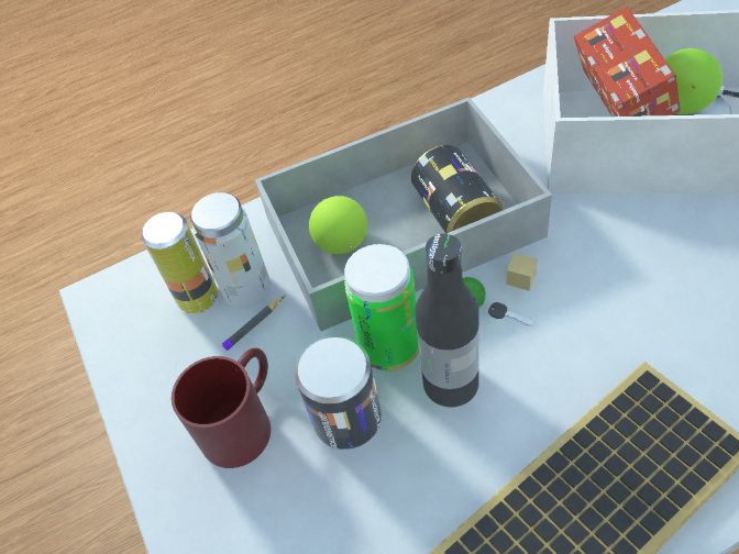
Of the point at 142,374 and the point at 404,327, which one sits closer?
the point at 404,327

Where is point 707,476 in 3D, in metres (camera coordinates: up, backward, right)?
(-0.186, -0.708, 0.314)

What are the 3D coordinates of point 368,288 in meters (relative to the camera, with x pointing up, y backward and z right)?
(-0.011, -0.723, -0.001)

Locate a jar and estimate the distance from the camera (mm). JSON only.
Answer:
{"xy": [230, 248], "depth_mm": 818}

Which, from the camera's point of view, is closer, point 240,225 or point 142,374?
point 240,225

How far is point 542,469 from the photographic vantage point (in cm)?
72.8

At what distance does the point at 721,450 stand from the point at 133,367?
633 millimetres

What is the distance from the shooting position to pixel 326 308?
0.847 m

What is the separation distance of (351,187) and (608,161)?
12.85 inches

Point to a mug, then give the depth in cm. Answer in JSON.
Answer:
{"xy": [216, 400], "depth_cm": 81.2}

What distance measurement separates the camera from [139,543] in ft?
4.577

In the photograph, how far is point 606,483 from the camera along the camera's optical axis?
0.714 meters

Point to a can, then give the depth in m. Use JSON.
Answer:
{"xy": [339, 391], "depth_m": 0.699}

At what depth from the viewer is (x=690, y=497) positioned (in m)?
0.698

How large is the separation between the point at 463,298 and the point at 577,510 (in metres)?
0.227

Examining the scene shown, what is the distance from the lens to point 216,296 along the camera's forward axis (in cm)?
91.4

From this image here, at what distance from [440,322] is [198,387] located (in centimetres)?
27.1

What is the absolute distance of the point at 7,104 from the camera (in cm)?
228.4

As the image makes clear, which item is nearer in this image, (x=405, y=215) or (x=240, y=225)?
(x=240, y=225)

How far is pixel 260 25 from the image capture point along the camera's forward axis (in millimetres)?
2379
